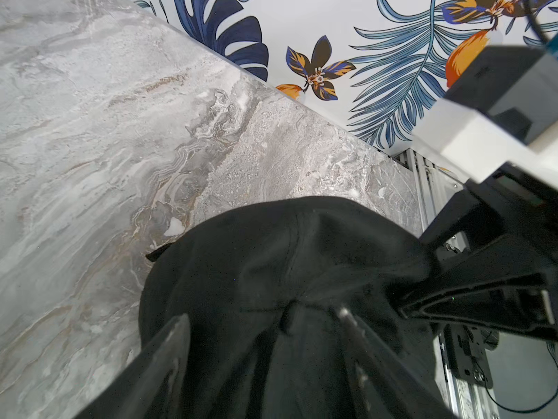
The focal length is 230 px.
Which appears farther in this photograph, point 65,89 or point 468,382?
point 468,382

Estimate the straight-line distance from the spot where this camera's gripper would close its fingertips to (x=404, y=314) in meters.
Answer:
0.108

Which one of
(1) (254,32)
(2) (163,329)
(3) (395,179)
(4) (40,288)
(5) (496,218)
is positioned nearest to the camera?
(2) (163,329)

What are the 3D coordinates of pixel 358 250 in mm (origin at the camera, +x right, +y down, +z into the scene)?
(46, 22, 139)

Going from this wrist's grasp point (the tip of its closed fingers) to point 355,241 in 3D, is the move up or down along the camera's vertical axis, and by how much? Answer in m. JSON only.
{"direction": "up", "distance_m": 0.029}

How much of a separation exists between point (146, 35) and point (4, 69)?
0.176m

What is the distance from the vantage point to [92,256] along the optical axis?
0.205 meters

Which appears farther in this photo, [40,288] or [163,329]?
[40,288]

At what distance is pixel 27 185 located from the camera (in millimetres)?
201

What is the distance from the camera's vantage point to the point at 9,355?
0.163 meters

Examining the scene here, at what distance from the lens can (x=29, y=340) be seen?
0.170m

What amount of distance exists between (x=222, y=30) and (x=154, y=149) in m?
0.301

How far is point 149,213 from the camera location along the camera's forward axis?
24.1 centimetres

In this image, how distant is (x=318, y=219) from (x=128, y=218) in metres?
0.201

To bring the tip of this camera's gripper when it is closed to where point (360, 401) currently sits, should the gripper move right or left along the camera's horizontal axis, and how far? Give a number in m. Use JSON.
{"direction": "right", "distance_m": 0.034}

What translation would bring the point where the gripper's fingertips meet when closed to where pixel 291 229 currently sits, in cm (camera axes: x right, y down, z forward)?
(1.1, -3.7, 2.6)

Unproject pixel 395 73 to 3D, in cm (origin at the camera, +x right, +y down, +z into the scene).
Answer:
(21.2, -23.5, 43.1)

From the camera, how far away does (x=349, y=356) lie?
3.74 inches

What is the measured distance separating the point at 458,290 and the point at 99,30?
47.3 cm

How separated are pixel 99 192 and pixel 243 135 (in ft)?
0.636

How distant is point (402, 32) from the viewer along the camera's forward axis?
1.244 feet

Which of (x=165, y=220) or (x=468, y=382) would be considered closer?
(x=165, y=220)

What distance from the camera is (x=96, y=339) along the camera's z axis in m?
0.187

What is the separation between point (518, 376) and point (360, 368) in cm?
47.8

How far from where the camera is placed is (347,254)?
138mm

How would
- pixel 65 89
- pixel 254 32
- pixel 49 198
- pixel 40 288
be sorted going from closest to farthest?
pixel 40 288
pixel 49 198
pixel 65 89
pixel 254 32

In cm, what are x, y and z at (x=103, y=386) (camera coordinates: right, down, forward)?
(-13.6, 12.7, 18.0)
